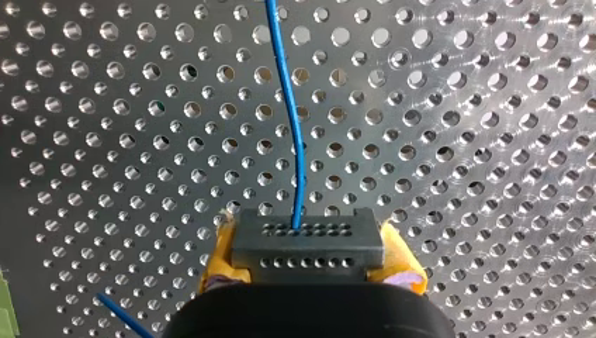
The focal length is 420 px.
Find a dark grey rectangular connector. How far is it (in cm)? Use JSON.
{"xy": [328, 252], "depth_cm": 11.1}
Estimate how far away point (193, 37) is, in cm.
21.9
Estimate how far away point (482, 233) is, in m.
0.258
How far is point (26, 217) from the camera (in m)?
0.274
